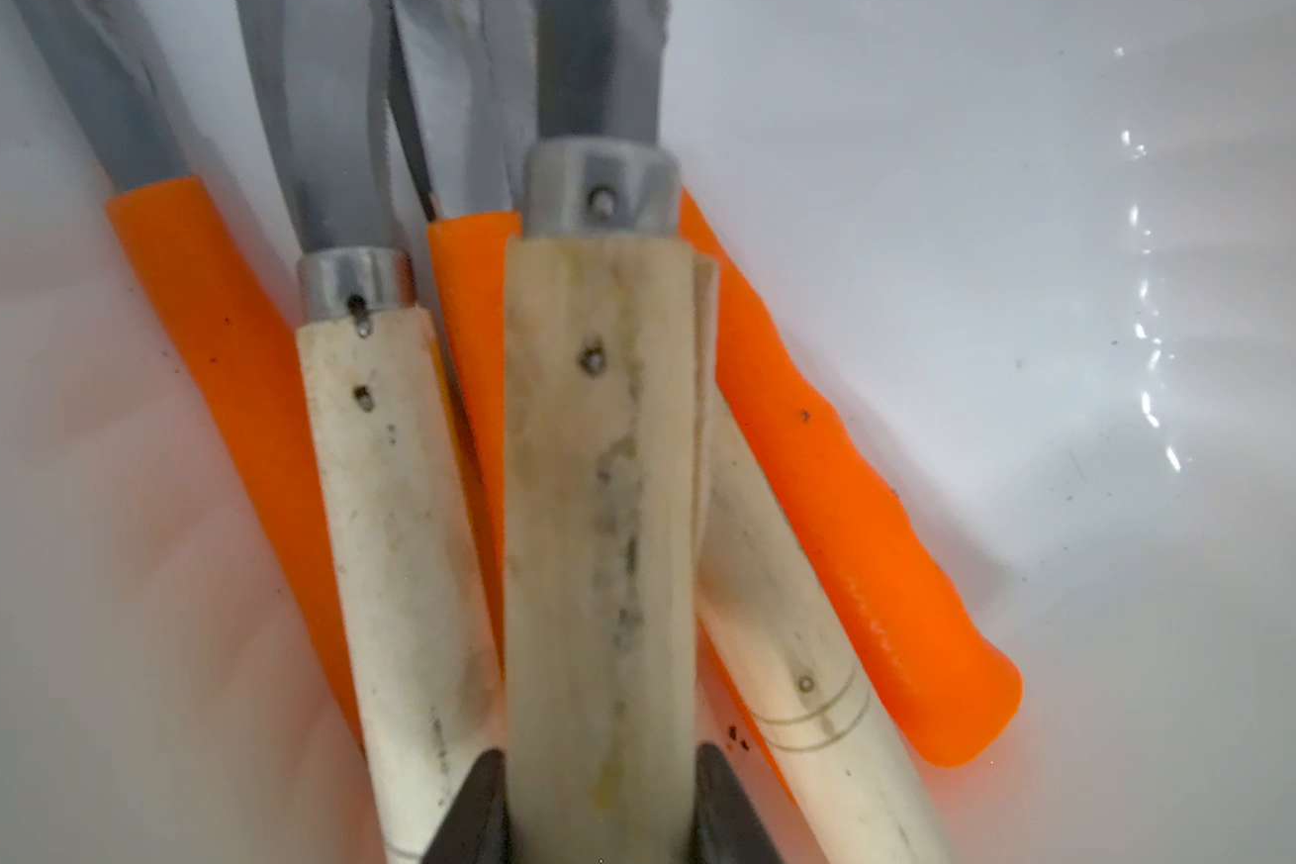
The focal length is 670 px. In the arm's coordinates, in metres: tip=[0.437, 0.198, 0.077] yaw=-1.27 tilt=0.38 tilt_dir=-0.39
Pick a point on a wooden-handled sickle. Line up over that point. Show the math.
Wooden-handled sickle: pixel (601, 480)
Where the gripper would land: (605, 783)
Error right in the picture ≈ -0.007 m
Error up in the picture ≈ 0.049 m
Picture right, in the arm's axes = (cos(yaw), sin(yaw)) = (cos(-1.27), sin(-1.27)) = (0.296, -0.955)
Picture up, in the arm's axes = (-sin(yaw), cos(yaw)) = (0.955, 0.296)
Move = error right × picture right + error up × picture up = -0.007 × (0.296, -0.955) + 0.049 × (0.955, 0.296) = (0.045, 0.021) m
New position = tip + move = (0.437, 0.198) + (0.045, 0.021) = (0.482, 0.219) m
Distance to move = √(0.045² + 0.021²) = 0.050 m
Lined up before the move (within 0.02 m)? 0.050 ≥ 0.02, so no
